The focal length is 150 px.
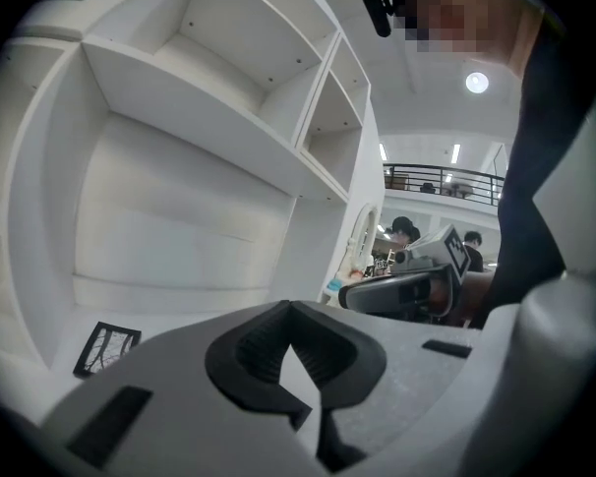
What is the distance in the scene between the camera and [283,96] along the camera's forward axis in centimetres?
31.7

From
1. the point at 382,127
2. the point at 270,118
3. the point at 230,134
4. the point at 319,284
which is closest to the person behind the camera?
the point at 230,134

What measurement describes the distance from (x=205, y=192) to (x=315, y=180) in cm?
32.2

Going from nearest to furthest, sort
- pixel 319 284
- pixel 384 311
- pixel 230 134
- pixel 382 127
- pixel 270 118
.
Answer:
pixel 384 311 → pixel 230 134 → pixel 270 118 → pixel 319 284 → pixel 382 127

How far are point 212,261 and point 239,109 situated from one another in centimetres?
43.2

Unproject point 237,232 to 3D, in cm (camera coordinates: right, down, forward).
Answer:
(-21.0, -2.0, 49.3)

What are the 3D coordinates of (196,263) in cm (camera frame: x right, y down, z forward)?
(-31.5, 8.0, 40.3)

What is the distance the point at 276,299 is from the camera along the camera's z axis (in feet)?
2.018

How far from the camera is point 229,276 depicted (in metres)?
0.500

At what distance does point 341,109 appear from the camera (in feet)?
1.351

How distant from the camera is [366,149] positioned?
113.4 centimetres

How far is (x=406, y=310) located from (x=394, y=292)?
2.7 cm

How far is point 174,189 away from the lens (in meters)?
0.316

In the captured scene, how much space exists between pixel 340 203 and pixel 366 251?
1408 mm

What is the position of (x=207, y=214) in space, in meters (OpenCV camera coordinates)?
(-0.276, -0.070, 0.403)

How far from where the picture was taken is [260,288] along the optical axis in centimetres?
61.4

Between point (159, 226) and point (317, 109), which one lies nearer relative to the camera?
point (159, 226)

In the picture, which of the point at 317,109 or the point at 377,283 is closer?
the point at 377,283

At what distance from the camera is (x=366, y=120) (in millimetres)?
474

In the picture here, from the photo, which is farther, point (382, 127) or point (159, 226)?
point (382, 127)

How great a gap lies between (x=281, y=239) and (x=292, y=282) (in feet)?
0.630

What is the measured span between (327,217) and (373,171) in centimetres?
127.7

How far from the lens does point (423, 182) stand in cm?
324.3
